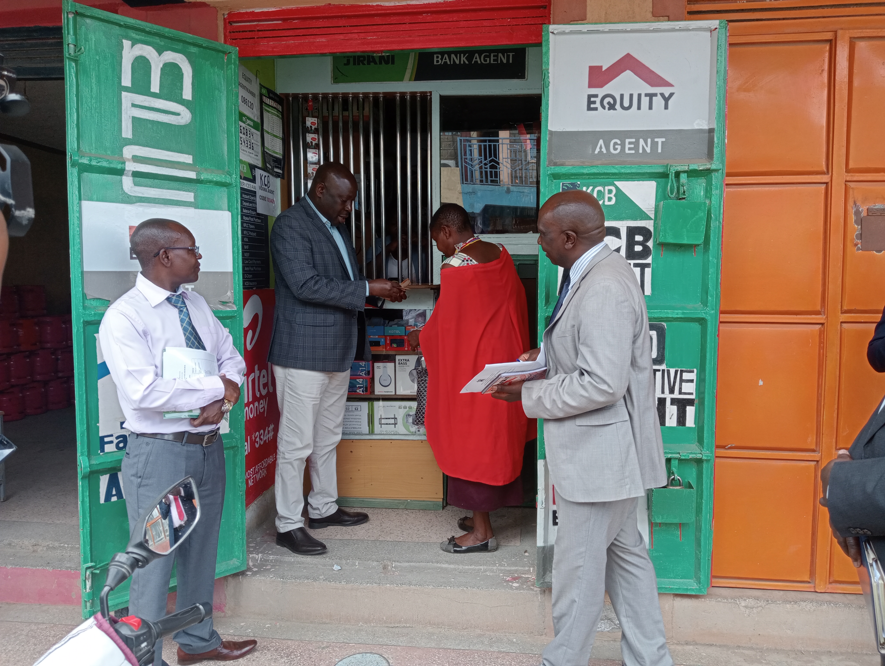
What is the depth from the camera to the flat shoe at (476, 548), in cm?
325.8
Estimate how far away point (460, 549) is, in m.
3.223
